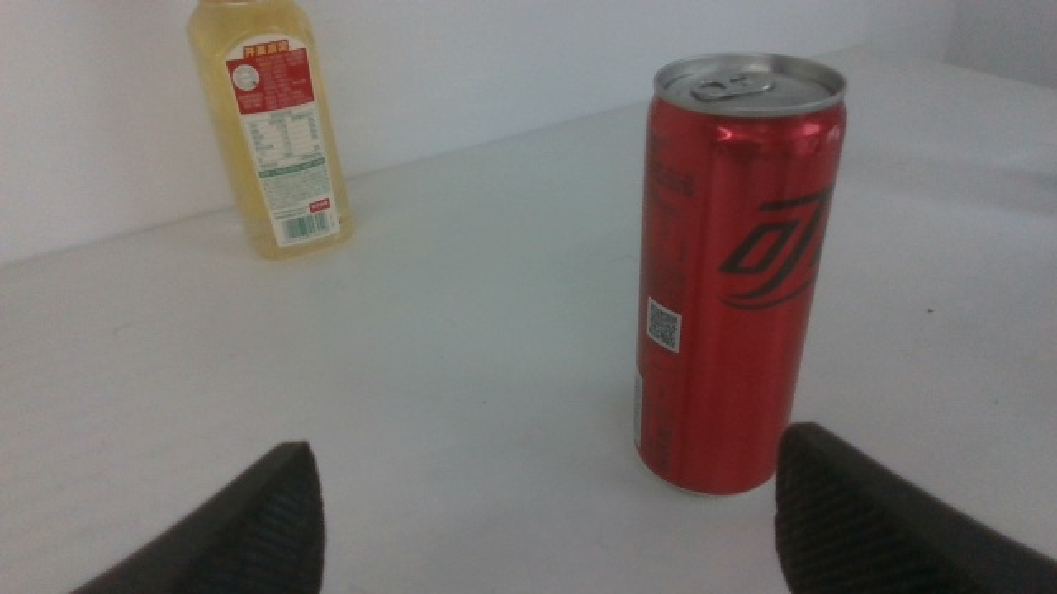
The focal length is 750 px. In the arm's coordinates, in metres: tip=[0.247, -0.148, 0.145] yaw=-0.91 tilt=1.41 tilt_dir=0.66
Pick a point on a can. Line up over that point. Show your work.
Can: at (727, 266)
Going straight down, the gripper lands: below the image
Error right in the image ≈ 0.055 m
Error up in the image ≈ 0.104 m
Image right, in the arm's axes = (cos(yaw), sin(yaw)) = (cos(-0.91), sin(-0.91)) = (0.614, -0.790)
Image up, in the arm's axes = (-sin(yaw), cos(yaw)) = (0.790, 0.614)
Move = error right × image right + error up × image up = 0.055 × (0.614, -0.790) + 0.104 × (0.790, 0.614) = (0.116, 0.020) m
New position = tip + move = (0.247, -0.148) + (0.116, 0.020) = (0.363, -0.128) m
Distance to move = √(0.116² + 0.020²) = 0.118 m
Lined up already (within 0.02 m)? 0.118 ≥ 0.02, so no
